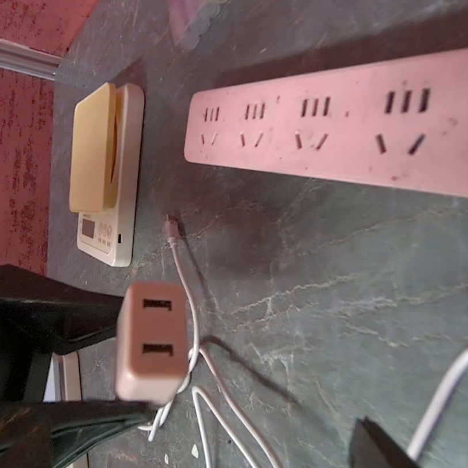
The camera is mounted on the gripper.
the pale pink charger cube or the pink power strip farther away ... The pale pink charger cube
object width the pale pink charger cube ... 29 mm
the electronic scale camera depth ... 389 mm
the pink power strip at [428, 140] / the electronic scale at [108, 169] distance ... 307 mm
